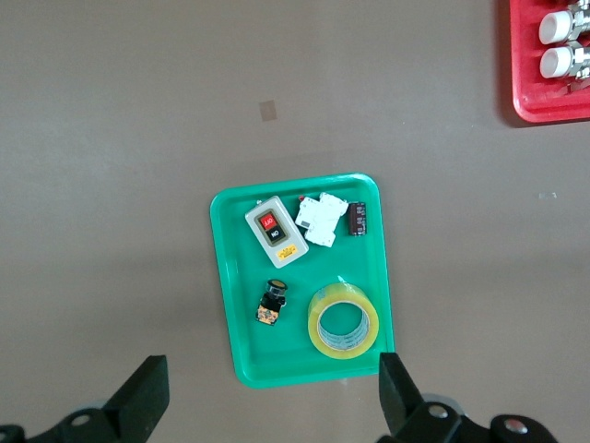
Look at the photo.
Question: Suppose a drawer is sized exactly for the green tray at (273, 355). Could the tape go in it?
Answer: yes

Question: In a largest-first ranking, would it be wrong to place the green tray at (273, 355) ahead of the tape?
Answer: no

Question: Would swinging the camera left bring the red tray at (541, 101) closer to the middle of the image?
Answer: no

